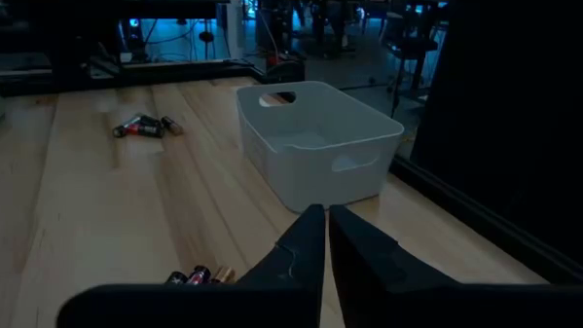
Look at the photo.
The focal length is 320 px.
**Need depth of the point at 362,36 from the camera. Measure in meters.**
3.97

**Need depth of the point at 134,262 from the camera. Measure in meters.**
0.26

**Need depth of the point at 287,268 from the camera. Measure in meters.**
0.06

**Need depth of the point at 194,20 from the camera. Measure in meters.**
1.16

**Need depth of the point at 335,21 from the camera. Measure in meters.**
3.82

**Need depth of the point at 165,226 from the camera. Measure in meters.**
0.30

